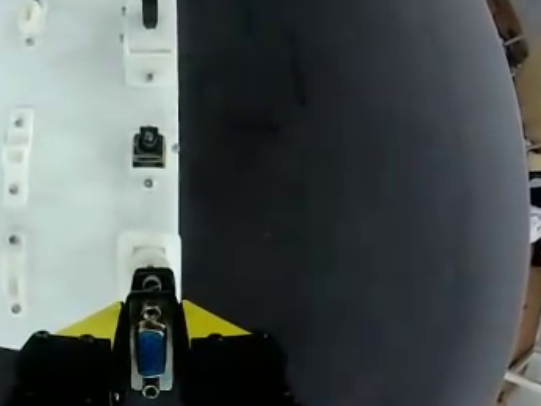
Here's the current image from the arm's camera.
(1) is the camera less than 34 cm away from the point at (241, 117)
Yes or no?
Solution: Yes.
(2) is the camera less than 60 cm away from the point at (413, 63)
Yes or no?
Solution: Yes.
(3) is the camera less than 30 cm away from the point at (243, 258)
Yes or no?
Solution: Yes.
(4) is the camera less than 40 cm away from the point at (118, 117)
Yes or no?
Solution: Yes.
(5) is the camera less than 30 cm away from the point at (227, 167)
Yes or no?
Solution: Yes.
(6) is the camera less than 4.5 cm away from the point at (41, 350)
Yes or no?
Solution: No.
